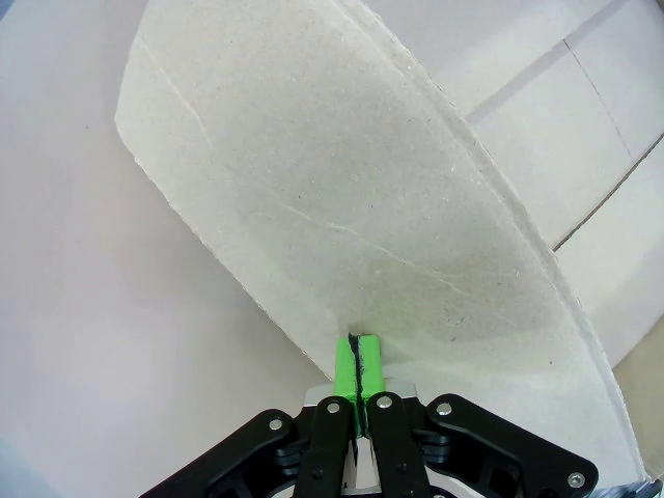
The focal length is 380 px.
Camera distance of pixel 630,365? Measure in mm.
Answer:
208mm.
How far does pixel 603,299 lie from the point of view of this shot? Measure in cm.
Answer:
20.4cm.
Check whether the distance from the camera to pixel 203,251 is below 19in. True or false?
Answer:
True.
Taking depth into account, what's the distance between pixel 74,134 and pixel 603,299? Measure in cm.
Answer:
35.2cm.
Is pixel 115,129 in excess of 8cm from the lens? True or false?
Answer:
True.
